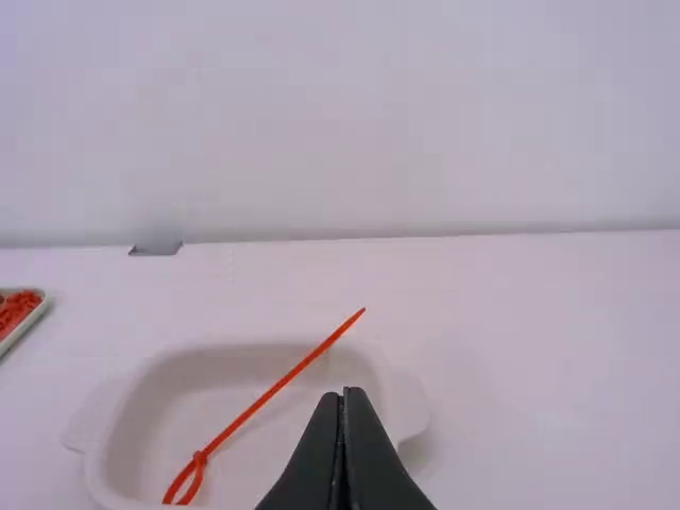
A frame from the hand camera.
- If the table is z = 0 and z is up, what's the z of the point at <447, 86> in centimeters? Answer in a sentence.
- Measured up from the table, the point at <447, 86> is at 19.4 centimeters.
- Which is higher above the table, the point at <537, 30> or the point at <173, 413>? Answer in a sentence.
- The one that's higher is the point at <537, 30>.
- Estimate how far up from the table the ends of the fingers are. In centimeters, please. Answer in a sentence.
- The tool tip's height over the table is 19.4 centimeters.
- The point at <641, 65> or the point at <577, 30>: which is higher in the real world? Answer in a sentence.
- The one that's higher is the point at <577, 30>.
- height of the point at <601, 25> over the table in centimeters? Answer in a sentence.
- Measured up from the table, the point at <601, 25> is at 25.9 centimeters.
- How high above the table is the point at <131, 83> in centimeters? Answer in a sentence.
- Relative to the table, the height of the point at <131, 83> is 20.5 centimeters.
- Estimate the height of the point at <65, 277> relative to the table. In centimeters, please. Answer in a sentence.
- Relative to the table, the height of the point at <65, 277> is 0.0 centimeters.
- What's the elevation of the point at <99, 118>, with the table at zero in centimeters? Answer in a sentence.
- The point at <99, 118> is 16.6 centimeters above the table.
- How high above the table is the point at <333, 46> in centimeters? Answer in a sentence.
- Relative to the table, the height of the point at <333, 46> is 24.0 centimeters.
